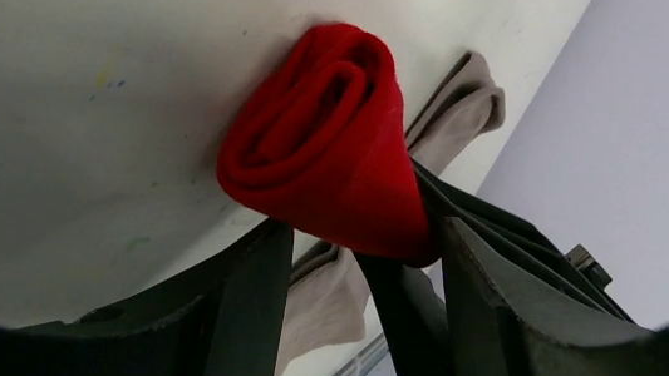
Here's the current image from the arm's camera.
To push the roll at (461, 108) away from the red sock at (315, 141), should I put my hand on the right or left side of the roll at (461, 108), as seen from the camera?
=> Left.
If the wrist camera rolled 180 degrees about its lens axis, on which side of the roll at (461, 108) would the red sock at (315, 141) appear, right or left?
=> Right.
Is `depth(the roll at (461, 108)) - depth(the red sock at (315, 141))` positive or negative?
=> Positive.
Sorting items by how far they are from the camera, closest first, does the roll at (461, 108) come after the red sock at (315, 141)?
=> Yes.
